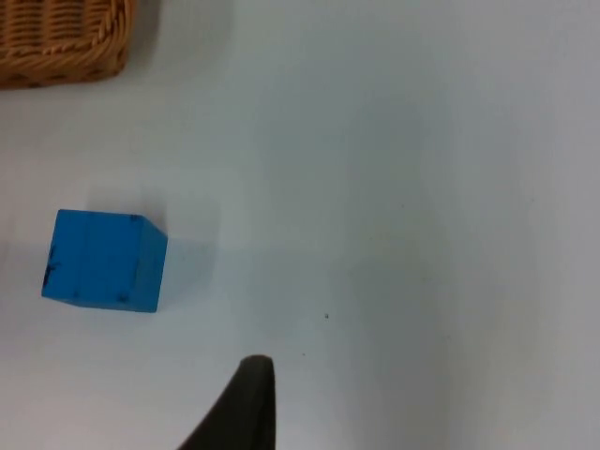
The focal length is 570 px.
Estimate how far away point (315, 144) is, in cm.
37.4
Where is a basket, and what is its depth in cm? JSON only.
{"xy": [58, 43], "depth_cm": 32.6}
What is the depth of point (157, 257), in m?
0.346
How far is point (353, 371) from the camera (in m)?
0.337
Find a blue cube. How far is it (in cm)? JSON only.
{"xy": [103, 262], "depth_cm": 31.1}
